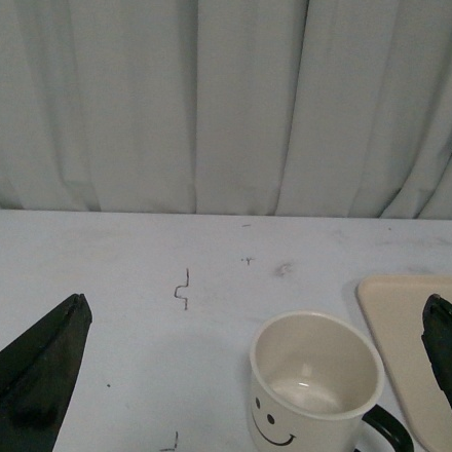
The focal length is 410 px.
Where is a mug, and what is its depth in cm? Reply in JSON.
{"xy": [313, 384], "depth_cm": 37.8}
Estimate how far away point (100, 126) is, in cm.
52.5
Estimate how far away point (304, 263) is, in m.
0.536
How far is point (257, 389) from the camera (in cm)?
29.3
